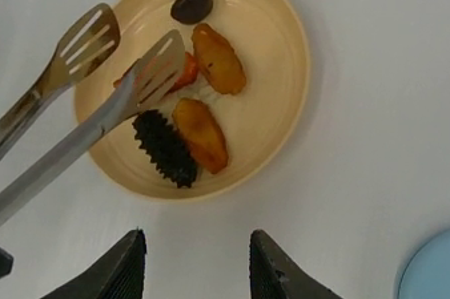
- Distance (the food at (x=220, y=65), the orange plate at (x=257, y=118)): 5 cm
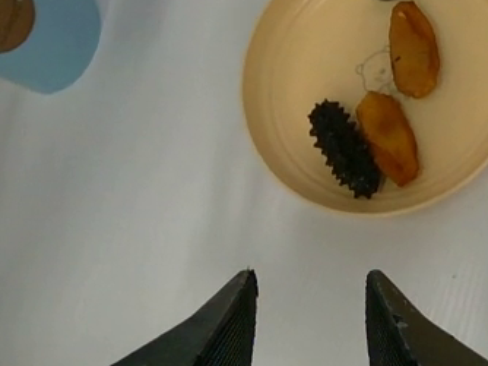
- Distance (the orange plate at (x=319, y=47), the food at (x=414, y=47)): 8 cm
